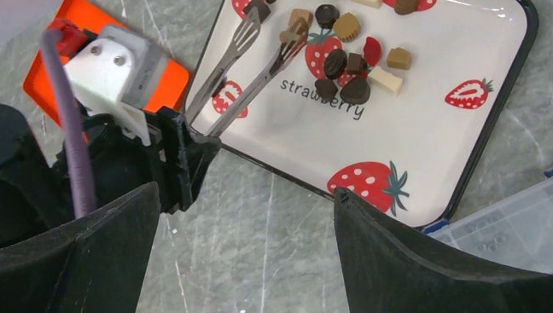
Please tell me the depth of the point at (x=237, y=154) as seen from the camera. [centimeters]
46.8cm
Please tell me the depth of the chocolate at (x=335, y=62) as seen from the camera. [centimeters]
42.9cm
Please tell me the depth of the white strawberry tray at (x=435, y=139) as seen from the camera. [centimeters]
39.8cm
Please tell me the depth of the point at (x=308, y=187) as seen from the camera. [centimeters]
43.1cm
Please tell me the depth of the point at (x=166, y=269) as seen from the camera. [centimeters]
51.7cm
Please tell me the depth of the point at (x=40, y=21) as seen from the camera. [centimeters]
66.0cm
